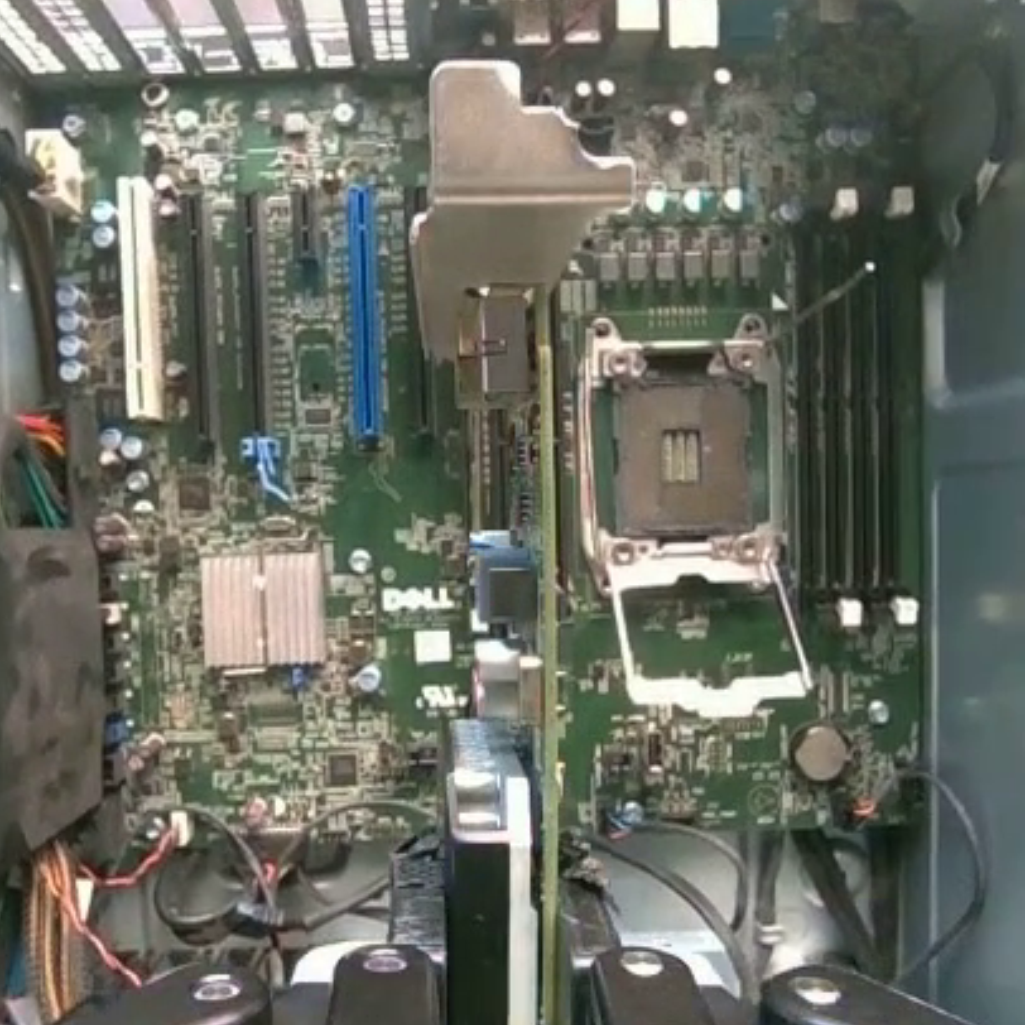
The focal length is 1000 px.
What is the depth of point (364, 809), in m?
0.380
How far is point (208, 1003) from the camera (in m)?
0.096
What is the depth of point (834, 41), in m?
0.362
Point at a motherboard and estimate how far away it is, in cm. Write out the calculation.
Location: (276, 622)
Endpoints: (92, 423), (918, 413)
Span in the image = sqrt((918 - 92)^2 + (423 - 413)^2) = 826 px
Physical span: about 30.8 cm
Depth = focal length * physical span / span in the image = 1000 * 30.8 / 826 = 37.3 cm
